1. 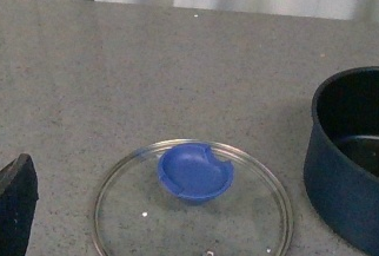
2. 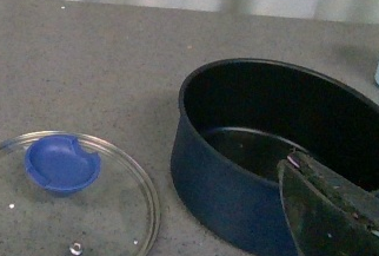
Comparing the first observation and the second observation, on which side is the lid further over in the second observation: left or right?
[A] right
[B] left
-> B
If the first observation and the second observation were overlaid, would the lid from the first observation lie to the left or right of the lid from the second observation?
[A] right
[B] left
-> A
